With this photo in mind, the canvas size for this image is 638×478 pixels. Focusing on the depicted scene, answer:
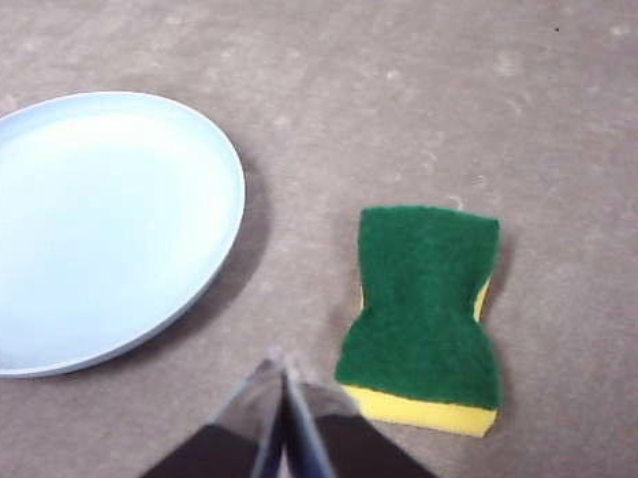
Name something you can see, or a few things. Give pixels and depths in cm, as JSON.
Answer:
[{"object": "round light-blue plastic plate", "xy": [63, 231], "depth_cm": 35.1}]

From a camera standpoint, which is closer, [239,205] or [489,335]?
[489,335]

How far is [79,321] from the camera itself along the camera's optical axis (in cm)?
31.3

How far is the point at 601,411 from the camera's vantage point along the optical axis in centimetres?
27.7

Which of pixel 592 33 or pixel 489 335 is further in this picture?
pixel 592 33

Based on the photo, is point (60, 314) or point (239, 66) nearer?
point (60, 314)

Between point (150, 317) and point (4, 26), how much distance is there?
1.095ft

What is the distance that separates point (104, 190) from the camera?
0.369 meters

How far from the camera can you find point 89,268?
0.334m

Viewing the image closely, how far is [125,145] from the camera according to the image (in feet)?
1.282

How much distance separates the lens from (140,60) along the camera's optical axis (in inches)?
18.08

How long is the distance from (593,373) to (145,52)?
372 millimetres

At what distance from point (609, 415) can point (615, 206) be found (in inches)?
4.84

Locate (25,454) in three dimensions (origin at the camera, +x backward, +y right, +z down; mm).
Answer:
(-277, -135, 99)

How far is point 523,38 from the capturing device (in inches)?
17.43

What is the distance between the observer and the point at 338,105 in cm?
41.4

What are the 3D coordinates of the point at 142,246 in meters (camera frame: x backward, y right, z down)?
(-0.342, -0.099, 0.004)

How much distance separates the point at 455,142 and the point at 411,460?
1.042 ft
